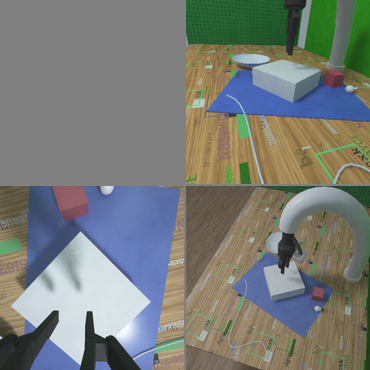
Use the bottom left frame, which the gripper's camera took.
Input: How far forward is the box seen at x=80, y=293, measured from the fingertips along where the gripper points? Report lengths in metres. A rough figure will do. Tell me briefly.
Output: Approx. 0.05 meters.
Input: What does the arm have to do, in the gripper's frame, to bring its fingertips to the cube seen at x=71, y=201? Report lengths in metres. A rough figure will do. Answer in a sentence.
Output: Go 0.01 meters to the left, 0.16 meters up and 0.06 meters forward.
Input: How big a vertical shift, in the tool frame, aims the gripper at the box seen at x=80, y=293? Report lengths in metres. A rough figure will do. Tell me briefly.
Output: 0.02 meters up in the wrist view.
